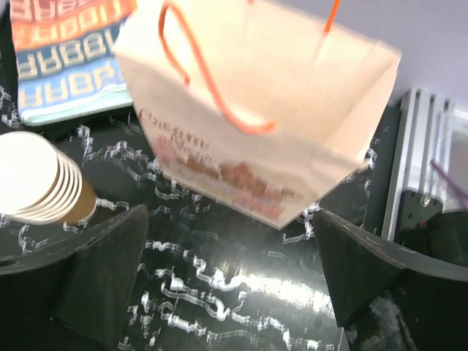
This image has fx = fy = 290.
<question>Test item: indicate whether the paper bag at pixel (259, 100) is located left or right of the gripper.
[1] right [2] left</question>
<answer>1</answer>
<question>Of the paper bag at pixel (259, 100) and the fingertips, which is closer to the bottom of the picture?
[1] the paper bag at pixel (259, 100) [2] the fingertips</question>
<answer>2</answer>
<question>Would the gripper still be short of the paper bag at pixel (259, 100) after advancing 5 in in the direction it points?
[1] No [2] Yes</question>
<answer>2</answer>
